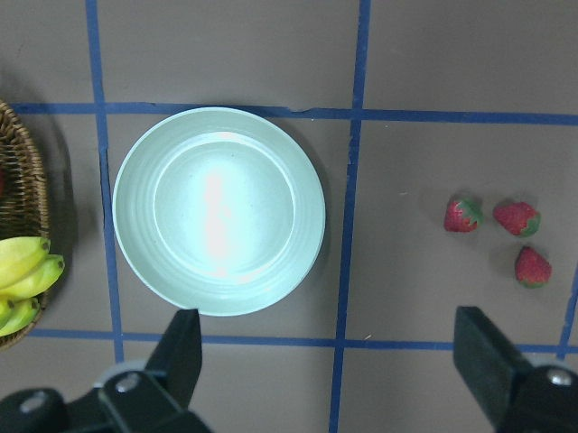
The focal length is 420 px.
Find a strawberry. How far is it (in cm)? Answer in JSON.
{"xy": [518, 216], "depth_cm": 38.5}
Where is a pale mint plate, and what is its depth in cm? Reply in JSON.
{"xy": [219, 205], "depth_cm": 40.7}
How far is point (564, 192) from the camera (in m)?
0.406
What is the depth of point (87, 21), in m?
0.372
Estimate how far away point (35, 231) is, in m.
0.400
